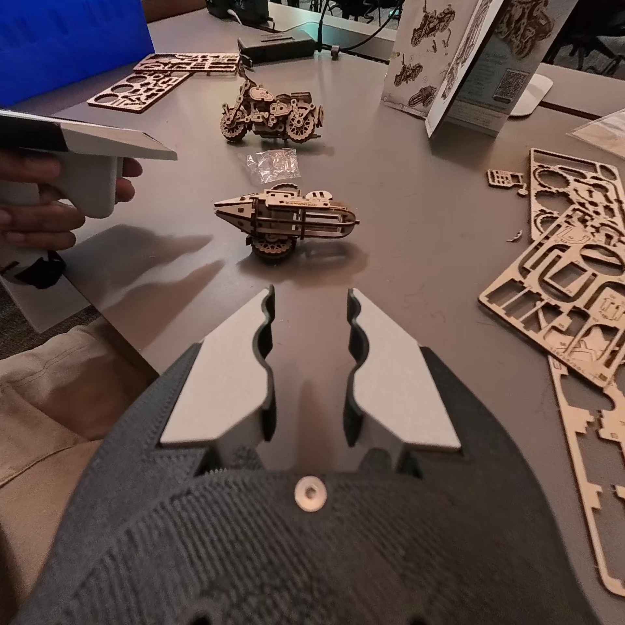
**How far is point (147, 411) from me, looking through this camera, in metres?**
Approximately 0.069 metres.

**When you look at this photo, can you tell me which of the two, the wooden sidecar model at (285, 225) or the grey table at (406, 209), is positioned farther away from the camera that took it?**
The grey table.

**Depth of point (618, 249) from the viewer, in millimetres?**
Approximately 225 millimetres.

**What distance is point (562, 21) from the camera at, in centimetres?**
Approximately 26.4 centimetres.

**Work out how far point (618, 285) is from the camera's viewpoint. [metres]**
Approximately 0.214 metres.

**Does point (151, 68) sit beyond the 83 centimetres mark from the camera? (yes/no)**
No.

